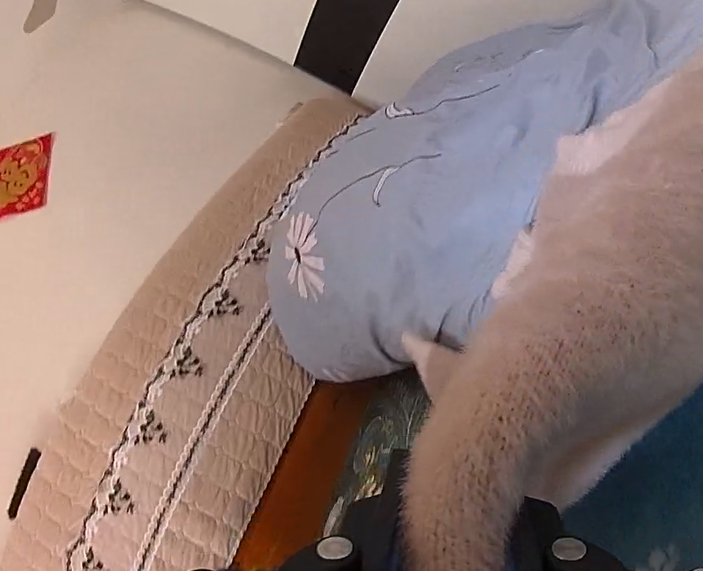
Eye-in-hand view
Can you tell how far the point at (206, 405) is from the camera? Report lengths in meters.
around 0.86 meters
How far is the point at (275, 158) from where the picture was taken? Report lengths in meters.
around 1.23 meters
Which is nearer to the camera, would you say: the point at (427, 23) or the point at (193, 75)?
the point at (427, 23)
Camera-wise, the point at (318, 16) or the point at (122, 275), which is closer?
the point at (122, 275)
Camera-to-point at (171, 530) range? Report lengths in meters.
around 0.72 meters
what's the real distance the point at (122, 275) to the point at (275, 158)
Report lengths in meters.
around 0.52 meters
